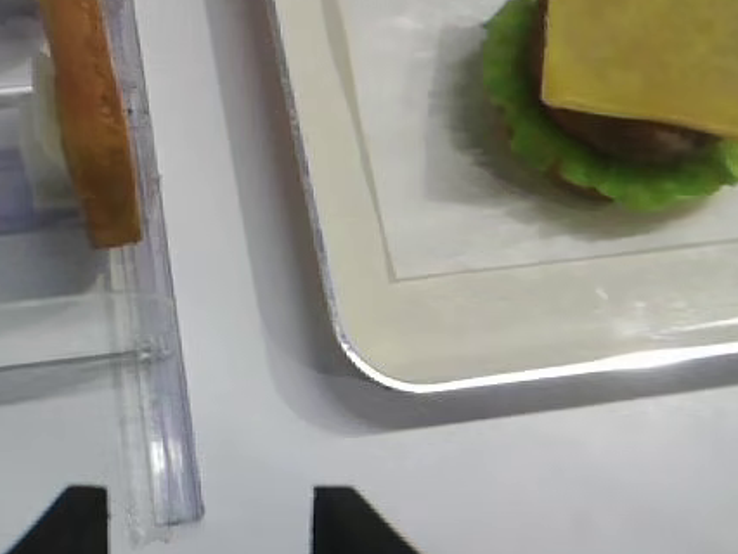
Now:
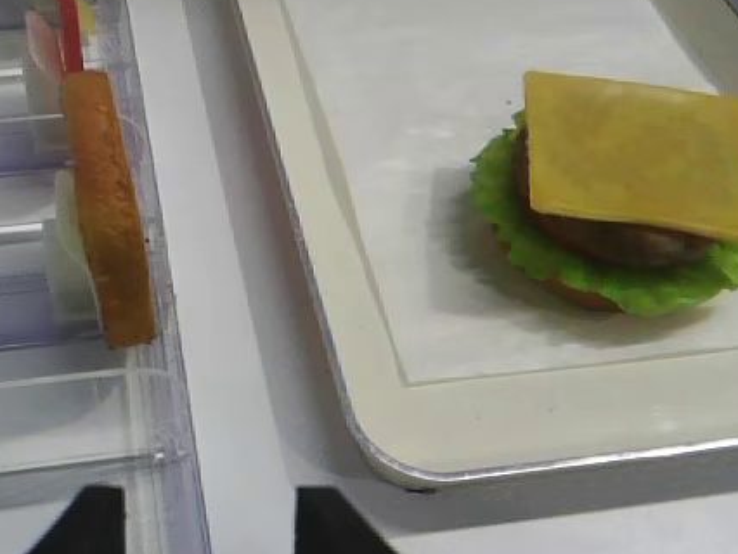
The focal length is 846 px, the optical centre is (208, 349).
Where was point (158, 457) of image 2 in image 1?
[144, 357]
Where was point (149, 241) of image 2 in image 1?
[132, 113]
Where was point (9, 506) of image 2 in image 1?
out of view
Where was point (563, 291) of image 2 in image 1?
[562, 181]
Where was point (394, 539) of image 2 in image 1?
[371, 439]
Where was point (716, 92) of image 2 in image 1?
out of view
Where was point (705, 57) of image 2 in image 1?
out of view
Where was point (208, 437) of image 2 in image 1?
[194, 334]
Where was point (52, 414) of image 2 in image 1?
[36, 308]
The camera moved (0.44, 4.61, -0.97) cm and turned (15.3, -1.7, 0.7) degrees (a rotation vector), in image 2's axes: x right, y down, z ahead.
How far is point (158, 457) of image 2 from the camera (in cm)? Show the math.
Same point in image 1: (144, 357)
Lens distortion: small
Without the rotation = (144, 357) rotated by (-15.3, 1.7, -0.7) degrees = (169, 590)
Disparity in y = 590 - 457 = 133 px
Pixels from centre = 590 - 349 = 241 px
Depth = (focal length * move down - pixels from centre * move ahead) / disparity = (846 * 4.61 - 241 * (-0.97)) / 133 = (3900.06 - (-233.77)) / 133 = 4133.83 / 133 = 31.1 cm
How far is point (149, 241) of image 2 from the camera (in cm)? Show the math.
Same point in image 1: (132, 113)
Lens distortion: small
Without the rotation = (132, 113) rotated by (-15.3, 1.7, -0.7) degrees = (158, 346)
Disparity in y = 346 - 241 = 105 px
Pixels from centre = 346 - 349 = -3 px
Depth = (focal length * move down - pixels from centre * move ahead) / disparity = (846 * 4.61 - (-3) * (-0.97)) / 105 = (3900.06 - 2.91) / 105 = 3897.15 / 105 = 37.1 cm
